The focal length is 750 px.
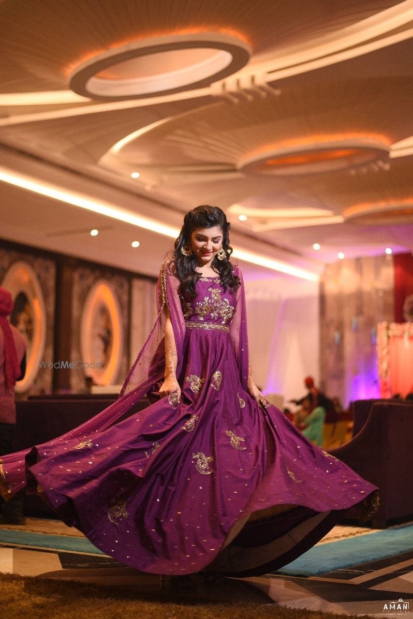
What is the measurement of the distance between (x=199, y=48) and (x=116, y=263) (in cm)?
830

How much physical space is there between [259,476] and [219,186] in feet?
27.3

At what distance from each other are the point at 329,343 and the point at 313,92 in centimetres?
975

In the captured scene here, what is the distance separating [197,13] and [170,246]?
7496 millimetres

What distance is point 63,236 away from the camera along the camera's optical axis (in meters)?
12.4

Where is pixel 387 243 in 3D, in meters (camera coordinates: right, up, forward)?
(3.67, 1.35, 15.25)

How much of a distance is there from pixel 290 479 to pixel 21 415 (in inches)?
134

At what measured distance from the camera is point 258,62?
7.36 metres

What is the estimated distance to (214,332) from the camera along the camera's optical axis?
3316mm

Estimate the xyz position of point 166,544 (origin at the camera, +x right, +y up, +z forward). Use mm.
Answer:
(-144, -840, 2686)

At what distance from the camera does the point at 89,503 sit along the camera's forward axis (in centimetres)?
273

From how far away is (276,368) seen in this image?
17703 mm

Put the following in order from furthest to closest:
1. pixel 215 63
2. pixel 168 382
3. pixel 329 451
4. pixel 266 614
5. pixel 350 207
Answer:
1. pixel 350 207
2. pixel 215 63
3. pixel 329 451
4. pixel 168 382
5. pixel 266 614

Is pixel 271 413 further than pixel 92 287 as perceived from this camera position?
No

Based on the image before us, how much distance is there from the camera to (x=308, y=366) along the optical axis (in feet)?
56.5

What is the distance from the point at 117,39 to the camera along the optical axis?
20.7ft

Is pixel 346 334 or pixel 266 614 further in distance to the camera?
pixel 346 334

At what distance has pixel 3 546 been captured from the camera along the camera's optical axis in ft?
13.3

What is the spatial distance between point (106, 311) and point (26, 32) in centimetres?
823

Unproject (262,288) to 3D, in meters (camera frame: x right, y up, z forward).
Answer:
(1.31, 0.49, 17.64)

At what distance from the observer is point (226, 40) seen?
6172 millimetres

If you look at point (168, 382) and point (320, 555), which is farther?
point (320, 555)

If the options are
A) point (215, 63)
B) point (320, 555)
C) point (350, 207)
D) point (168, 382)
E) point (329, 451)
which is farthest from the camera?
point (350, 207)
